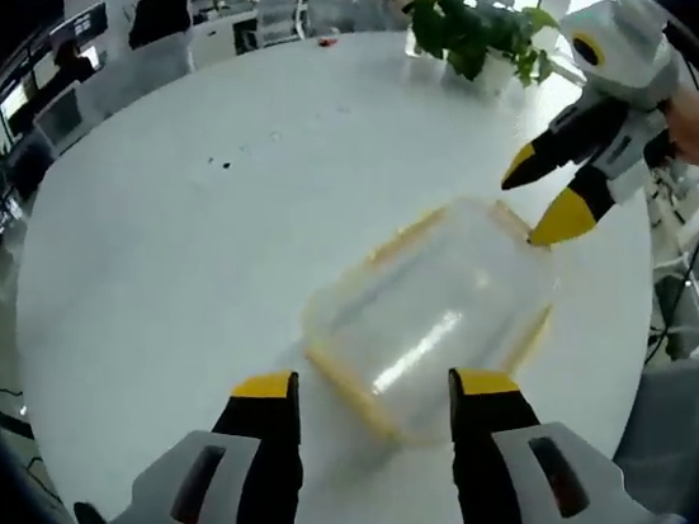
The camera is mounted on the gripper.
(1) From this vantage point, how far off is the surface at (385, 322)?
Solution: 214mm.
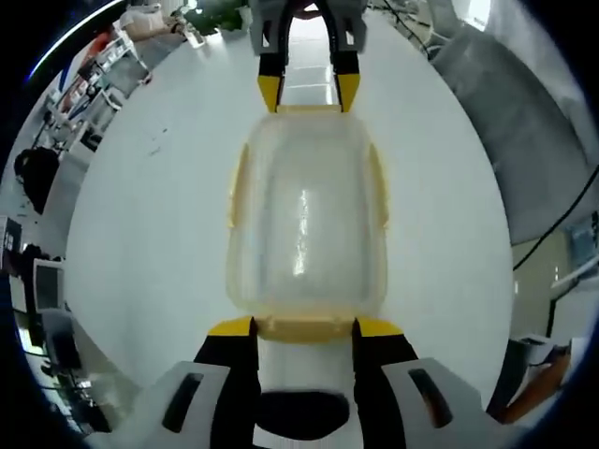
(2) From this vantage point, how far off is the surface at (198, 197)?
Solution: 234mm.
